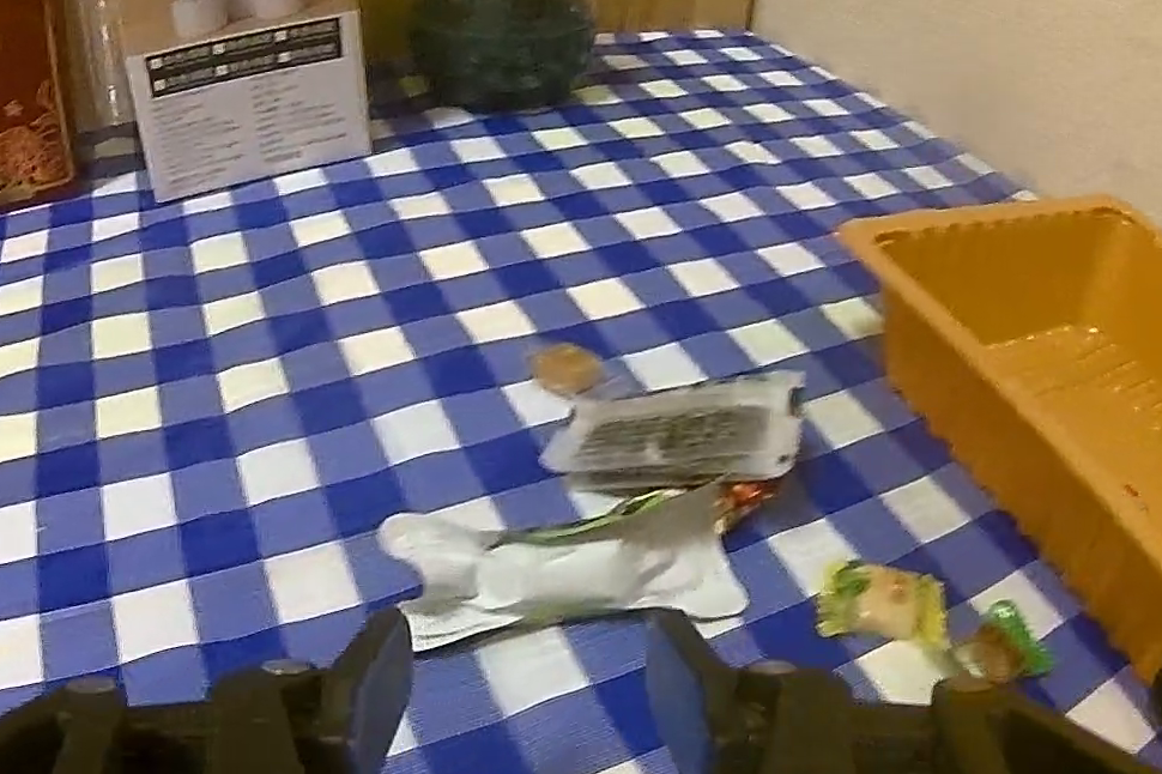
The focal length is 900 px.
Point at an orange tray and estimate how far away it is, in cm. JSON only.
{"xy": [952, 370], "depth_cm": 32.0}
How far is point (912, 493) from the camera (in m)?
0.330
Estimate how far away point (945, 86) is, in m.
0.586
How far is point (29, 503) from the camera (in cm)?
30.5
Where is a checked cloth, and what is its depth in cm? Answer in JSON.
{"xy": [77, 419], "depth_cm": 34.3}
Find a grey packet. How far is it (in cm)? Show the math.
Location: (670, 439)
Endpoints: (542, 455), (802, 421)
Span in the image = √((802 - 542)² + (455 - 421)²) = 262 px
Real span ≈ 9.3 cm
Depth = focal length × real span / span in the image = 900 × 9.3 / 262 = 31.9 cm
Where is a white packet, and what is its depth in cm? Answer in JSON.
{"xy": [569, 569], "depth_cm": 27.4}
